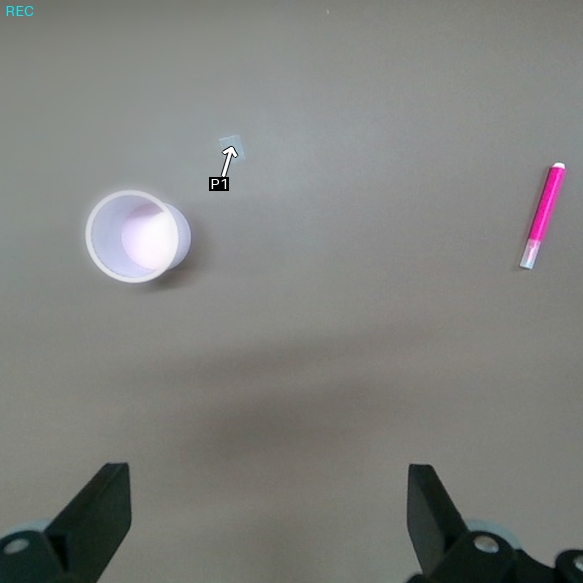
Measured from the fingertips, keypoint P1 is 449mm away.
